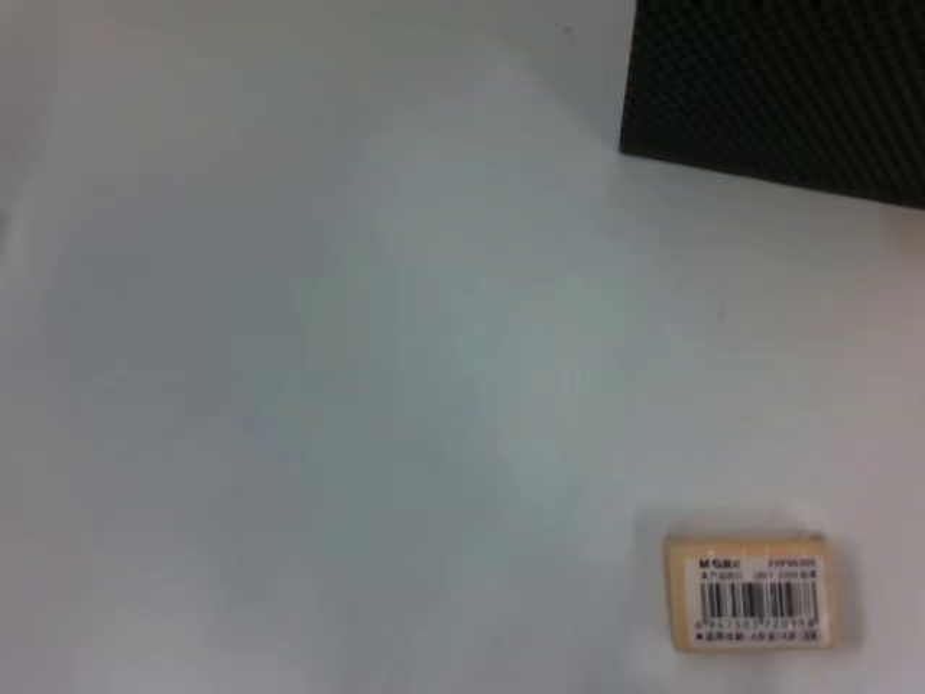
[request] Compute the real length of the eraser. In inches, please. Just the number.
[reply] 1.2
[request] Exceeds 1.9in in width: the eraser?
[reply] Nope.
